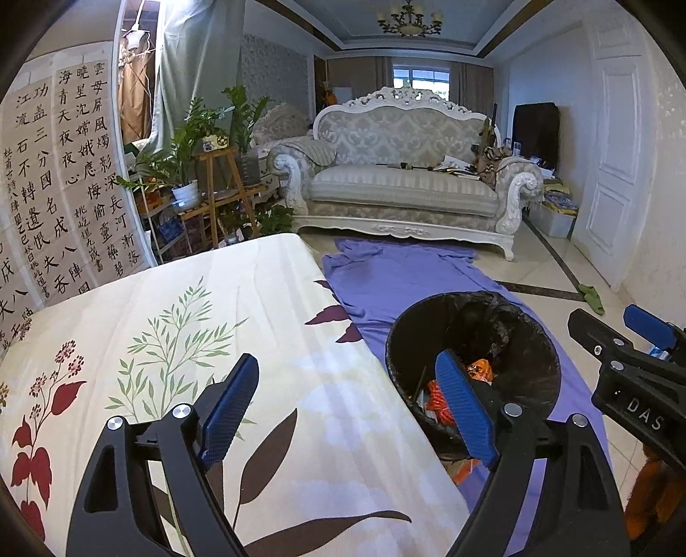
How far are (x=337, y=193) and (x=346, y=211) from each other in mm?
144

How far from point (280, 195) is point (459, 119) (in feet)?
6.661

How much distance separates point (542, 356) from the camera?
318mm

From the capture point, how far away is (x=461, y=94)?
4012mm

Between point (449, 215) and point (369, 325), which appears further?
point (449, 215)

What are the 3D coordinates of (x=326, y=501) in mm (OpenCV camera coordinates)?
(-14, 146, 136)

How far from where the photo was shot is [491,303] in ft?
1.333

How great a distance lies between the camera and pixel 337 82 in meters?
4.404

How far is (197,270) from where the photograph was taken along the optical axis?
15.47 inches

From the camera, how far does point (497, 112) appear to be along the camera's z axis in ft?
11.522

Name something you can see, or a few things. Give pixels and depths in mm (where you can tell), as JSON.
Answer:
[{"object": "calligraphy screen", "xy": [64, 193]}, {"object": "floral bedspread", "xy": [172, 342], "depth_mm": 258}, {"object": "bin", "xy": [523, 325], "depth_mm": 367}]

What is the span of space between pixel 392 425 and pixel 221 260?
14.63 inches

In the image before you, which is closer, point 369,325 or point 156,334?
point 156,334

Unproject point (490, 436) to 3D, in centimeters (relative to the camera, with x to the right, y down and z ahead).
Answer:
(4.2, 4.4, 6.0)

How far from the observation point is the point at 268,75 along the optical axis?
265.1cm

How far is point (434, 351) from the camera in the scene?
0.434 metres

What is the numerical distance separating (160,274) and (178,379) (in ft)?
0.877

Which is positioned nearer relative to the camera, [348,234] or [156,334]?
[156,334]
